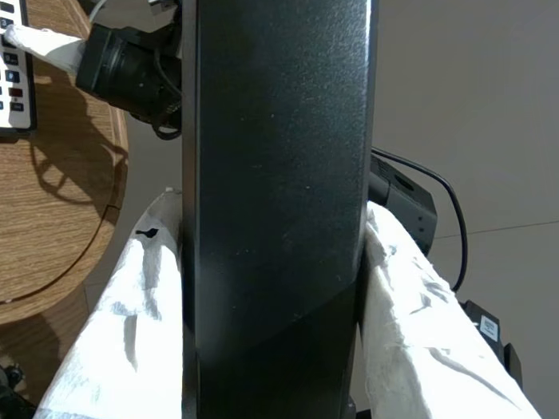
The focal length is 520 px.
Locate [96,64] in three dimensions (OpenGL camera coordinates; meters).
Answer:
(-0.147, 0.117, -0.410)

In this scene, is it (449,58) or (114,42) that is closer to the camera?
(114,42)

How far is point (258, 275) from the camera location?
98 mm

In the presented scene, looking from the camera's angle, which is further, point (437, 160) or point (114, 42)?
point (437, 160)

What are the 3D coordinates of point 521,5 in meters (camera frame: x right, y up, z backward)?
(0.354, 0.302, -0.826)

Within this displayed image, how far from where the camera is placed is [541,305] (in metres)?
0.817

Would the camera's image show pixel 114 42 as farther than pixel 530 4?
No

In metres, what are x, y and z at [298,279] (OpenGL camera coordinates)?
(0.003, -0.013, -0.099)

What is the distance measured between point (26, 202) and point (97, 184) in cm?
10.6

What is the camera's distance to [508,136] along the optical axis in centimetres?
83.2

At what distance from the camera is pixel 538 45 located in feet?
2.675

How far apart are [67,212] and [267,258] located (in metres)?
0.513

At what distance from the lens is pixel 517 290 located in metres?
0.829

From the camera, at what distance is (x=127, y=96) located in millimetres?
424

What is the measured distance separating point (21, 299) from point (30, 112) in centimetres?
17.9

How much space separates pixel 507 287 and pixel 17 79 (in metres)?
0.740

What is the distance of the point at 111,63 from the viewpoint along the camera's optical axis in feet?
1.345

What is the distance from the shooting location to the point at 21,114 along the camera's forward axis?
17.80 inches

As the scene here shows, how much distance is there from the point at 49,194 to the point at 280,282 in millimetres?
505

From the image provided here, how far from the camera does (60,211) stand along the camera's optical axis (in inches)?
21.61

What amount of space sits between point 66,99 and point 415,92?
1.845ft
